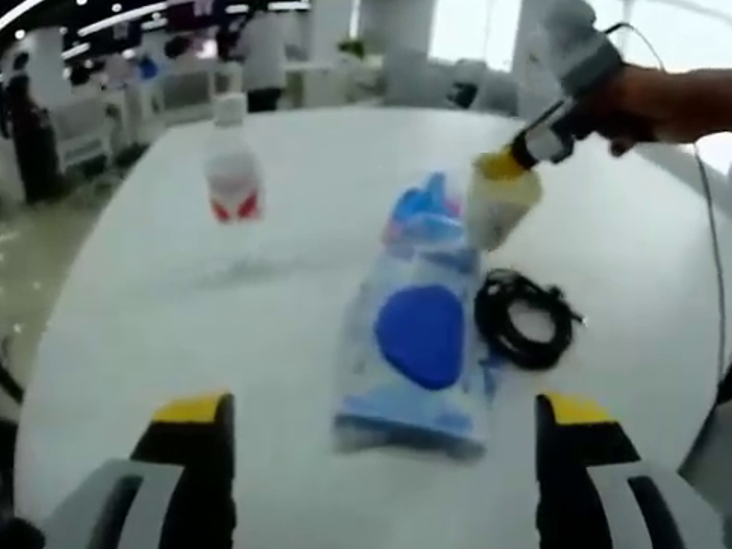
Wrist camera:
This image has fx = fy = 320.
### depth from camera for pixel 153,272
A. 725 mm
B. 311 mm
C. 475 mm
B.

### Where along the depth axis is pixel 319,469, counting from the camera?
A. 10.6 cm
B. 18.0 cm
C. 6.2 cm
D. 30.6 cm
B.

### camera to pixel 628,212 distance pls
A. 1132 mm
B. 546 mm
B.

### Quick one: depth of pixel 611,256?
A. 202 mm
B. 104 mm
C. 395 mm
C.

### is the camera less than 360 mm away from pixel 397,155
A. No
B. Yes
A.

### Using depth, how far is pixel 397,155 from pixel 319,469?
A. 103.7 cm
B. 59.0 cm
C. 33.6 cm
B.

